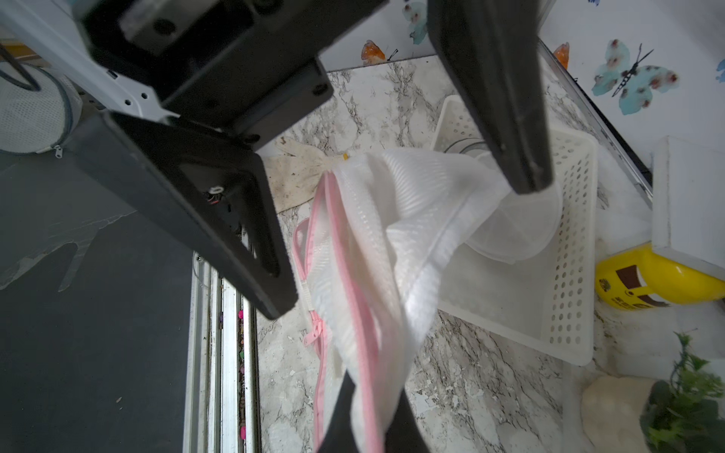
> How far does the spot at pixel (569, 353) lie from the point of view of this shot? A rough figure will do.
29 cm.
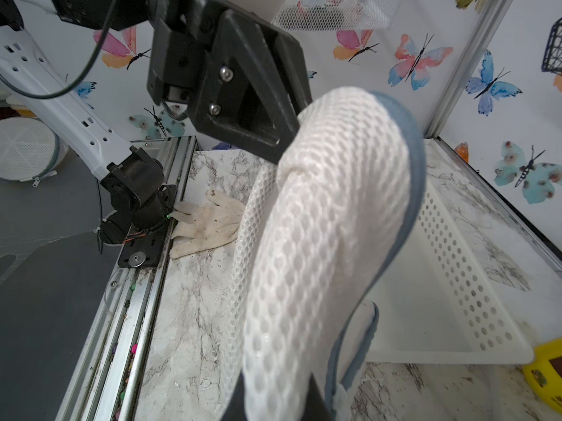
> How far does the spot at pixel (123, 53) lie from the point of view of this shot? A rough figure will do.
53 cm.
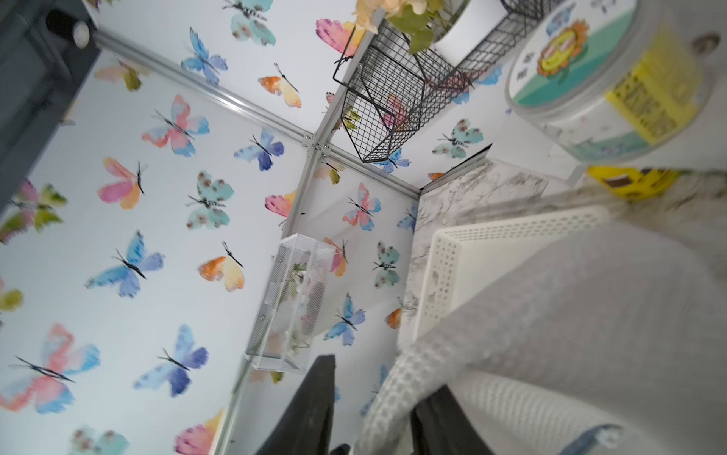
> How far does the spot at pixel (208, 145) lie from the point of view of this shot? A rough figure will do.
69 cm.
